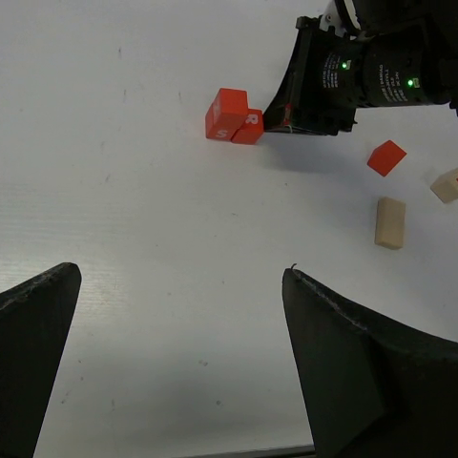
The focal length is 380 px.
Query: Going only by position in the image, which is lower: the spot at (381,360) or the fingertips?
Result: the spot at (381,360)
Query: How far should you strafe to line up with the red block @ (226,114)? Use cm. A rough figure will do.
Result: right: 4 centimetres
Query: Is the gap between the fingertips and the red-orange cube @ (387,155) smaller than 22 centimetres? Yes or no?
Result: no
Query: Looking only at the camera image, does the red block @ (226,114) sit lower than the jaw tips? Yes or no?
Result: no
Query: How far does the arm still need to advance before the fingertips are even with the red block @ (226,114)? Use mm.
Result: 253 millimetres
